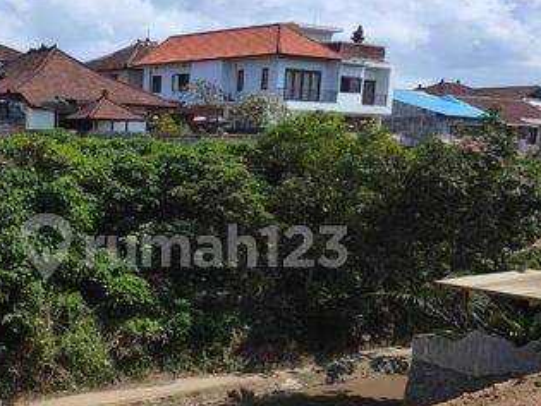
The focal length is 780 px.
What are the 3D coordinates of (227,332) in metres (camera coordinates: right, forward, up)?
(-0.84, 15.01, -2.50)

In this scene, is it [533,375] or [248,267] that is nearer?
[533,375]

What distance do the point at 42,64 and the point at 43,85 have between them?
168cm

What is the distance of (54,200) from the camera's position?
1353cm

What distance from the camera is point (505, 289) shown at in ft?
38.1

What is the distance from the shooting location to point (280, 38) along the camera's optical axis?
32.9 m

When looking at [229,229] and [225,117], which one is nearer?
[229,229]

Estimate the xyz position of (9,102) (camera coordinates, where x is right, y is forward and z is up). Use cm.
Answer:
(-884, 2592, 342)

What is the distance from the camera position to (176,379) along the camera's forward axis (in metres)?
14.0

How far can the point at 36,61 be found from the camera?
2830 centimetres

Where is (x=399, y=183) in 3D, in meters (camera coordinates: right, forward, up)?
(2.50, 15.85, 0.38)

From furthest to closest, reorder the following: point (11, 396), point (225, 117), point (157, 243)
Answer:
point (225, 117) > point (157, 243) > point (11, 396)

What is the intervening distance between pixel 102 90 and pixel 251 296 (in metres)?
13.8

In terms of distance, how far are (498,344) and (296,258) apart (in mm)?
5522

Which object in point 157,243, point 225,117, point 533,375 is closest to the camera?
point 533,375

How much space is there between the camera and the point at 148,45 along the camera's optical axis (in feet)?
138

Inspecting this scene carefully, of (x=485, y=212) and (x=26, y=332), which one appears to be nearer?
(x=26, y=332)

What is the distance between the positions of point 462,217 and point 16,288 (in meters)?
8.89

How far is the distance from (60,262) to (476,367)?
6920mm

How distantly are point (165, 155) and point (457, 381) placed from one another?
272 inches

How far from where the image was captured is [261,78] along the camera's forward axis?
32.7 m

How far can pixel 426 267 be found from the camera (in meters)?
16.8

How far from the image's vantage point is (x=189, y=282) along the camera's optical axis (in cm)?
1513
